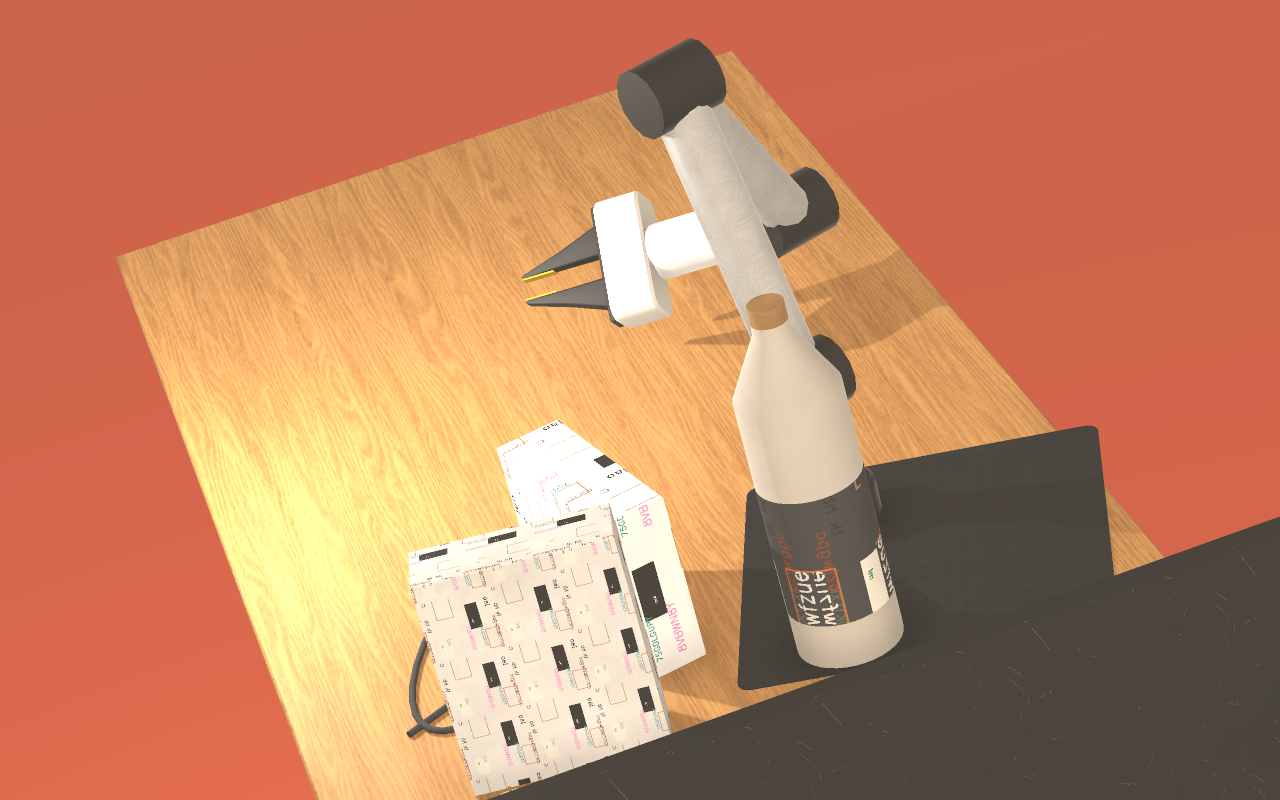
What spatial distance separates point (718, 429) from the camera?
3553 millimetres

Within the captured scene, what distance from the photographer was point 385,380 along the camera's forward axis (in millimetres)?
3803

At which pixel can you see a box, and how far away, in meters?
(539, 647), 3.059 meters

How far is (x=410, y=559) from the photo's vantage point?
306.8cm

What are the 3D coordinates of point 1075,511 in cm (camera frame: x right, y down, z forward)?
(36.1, 9.3, 327.6)

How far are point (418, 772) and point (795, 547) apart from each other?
35.7 centimetres

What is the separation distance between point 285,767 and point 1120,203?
1537mm

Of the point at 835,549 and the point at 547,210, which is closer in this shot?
the point at 835,549

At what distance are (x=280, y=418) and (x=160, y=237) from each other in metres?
2.54

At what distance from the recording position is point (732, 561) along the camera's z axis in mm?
3342

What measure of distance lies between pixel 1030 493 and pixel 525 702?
19.92 inches

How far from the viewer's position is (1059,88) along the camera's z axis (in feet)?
19.53

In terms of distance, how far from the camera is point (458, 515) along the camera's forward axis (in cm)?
353.0

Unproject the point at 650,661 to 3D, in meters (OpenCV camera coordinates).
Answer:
(0.008, 0.204, 3.087)

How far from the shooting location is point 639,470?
3.52m

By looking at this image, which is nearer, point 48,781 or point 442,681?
point 442,681

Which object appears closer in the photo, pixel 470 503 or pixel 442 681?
pixel 442 681

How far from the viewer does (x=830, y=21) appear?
6.39 metres
